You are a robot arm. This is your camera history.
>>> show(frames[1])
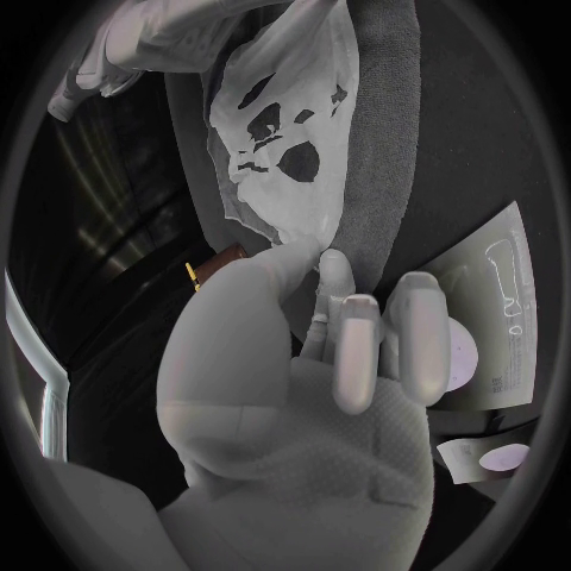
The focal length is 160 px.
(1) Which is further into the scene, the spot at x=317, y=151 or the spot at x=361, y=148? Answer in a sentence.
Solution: Checking the spot at x=317, y=151 against the spot at x=361, y=148, the farther from the camera turns out to be the spot at x=317, y=151.
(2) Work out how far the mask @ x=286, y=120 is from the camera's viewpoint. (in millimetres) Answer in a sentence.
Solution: The mask @ x=286, y=120 lies at roughly 118 mm from the camera.
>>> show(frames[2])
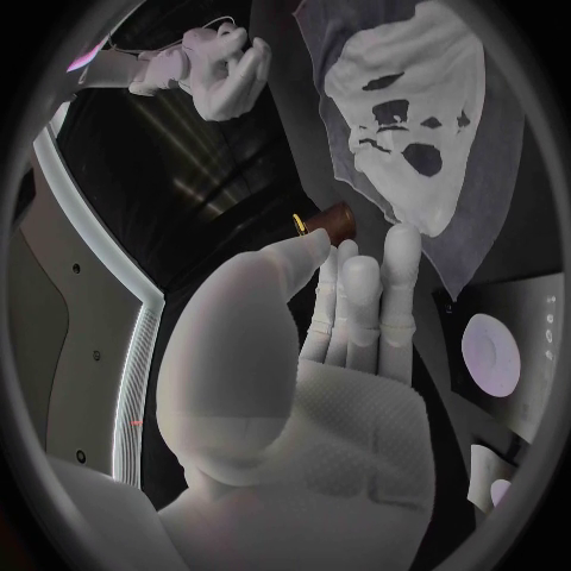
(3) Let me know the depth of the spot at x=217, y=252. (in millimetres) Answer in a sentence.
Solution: Relative to the camera, the spot at x=217, y=252 sits at a depth of 1371 mm.
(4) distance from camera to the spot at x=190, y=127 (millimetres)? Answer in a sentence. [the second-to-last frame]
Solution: The camera sees the spot at x=190, y=127 at a depth of 263 mm.
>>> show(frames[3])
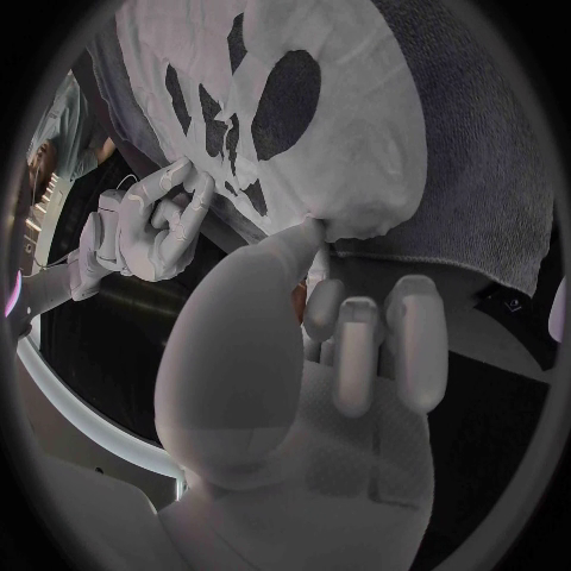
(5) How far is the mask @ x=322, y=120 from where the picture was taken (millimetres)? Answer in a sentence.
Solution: From the look of it, the mask @ x=322, y=120 is 54 mm from the camera.
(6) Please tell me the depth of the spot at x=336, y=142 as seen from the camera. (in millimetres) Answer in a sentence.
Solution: Relative to the camera, the spot at x=336, y=142 sits at a depth of 59 mm.
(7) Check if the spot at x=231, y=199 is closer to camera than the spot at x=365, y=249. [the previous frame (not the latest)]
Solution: nope
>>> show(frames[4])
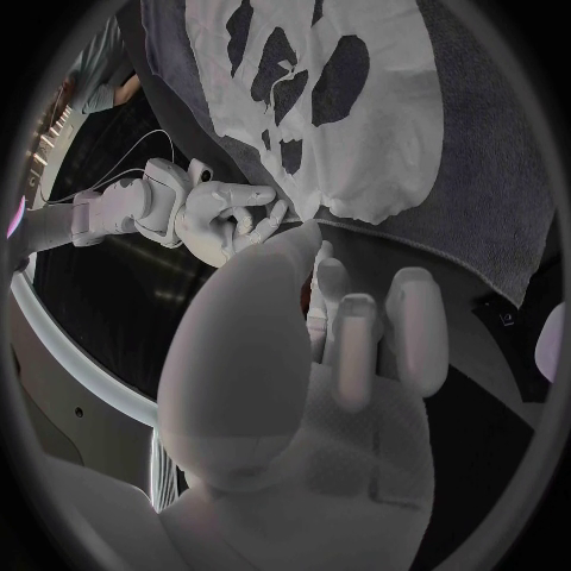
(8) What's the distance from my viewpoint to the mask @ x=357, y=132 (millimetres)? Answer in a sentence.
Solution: The mask @ x=357, y=132 is at a depth of 73 mm.
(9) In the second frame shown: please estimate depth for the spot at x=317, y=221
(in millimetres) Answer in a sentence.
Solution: Measured from the camera, the spot at x=317, y=221 is 359 mm away.
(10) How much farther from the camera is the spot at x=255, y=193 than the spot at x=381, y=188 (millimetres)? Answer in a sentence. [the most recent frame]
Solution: Along the depth axis, the spot at x=255, y=193 lies beyond the spot at x=381, y=188 by 109 mm.
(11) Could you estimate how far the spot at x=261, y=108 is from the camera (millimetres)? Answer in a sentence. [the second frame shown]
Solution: The distance from the camera to the spot at x=261, y=108 is 746 mm.
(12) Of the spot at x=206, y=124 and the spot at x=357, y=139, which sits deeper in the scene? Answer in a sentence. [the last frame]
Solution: When the spot at x=206, y=124 and the spot at x=357, y=139 are compared by camera distance, the farther is the spot at x=206, y=124.
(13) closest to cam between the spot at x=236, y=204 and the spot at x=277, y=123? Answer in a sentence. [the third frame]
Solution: Comparing the spot at x=236, y=204 and the spot at x=277, y=123, the smaller distance from the camera belongs to the spot at x=277, y=123.
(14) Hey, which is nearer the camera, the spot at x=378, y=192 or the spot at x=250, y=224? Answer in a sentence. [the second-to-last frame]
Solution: Checking the spot at x=378, y=192 against the spot at x=250, y=224, the one with less depth is the spot at x=378, y=192.
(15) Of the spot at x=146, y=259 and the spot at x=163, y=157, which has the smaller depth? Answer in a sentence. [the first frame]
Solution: Of the spot at x=146, y=259 and the spot at x=163, y=157, the lower depth value goes to the spot at x=163, y=157.
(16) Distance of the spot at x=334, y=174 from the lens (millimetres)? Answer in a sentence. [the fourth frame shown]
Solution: Relative to the camera, the spot at x=334, y=174 sits at a depth of 110 mm.
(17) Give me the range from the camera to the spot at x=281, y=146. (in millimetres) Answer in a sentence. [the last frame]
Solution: The distance from the camera to the spot at x=281, y=146 comes out to 130 mm.
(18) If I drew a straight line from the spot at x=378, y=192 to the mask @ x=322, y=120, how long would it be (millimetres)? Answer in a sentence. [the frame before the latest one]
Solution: A straight line from the spot at x=378, y=192 to the mask @ x=322, y=120 would be 38 mm long.
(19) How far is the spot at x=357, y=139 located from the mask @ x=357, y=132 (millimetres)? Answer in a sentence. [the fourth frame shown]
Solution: Between the spot at x=357, y=139 and the mask @ x=357, y=132, the distance is 4 mm.
